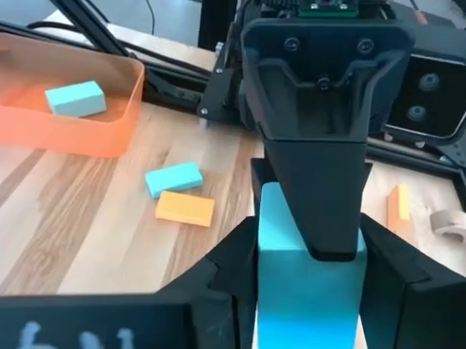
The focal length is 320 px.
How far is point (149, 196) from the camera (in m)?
0.371
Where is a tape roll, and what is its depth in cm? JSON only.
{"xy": [453, 225], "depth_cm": 42.7}
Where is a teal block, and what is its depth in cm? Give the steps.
Position in the image: (305, 256)
Endpoints: (258, 265), (365, 268)
Span in pixels = √((365 - 258)² + (268 - 265)²) = 107 px
True span ≈ 2.8 cm
Depth = focal length · true span / span in pixels = 320 · 2.8 / 107 = 8.4 cm
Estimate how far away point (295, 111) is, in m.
0.104
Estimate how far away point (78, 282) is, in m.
0.295
